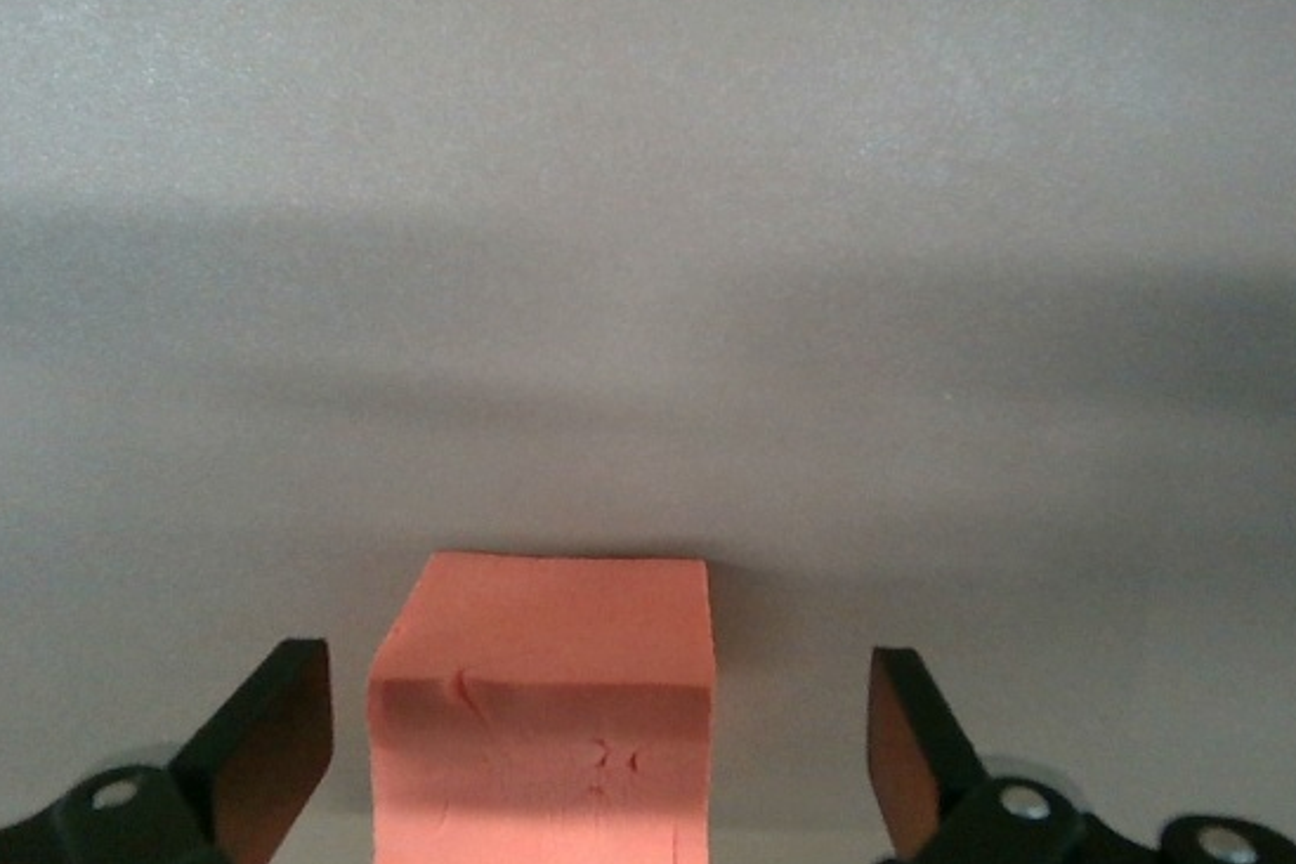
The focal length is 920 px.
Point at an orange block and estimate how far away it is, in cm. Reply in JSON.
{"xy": [539, 685], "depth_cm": 15.3}
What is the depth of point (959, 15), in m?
0.188
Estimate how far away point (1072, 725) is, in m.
0.215
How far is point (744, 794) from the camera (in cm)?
21.7
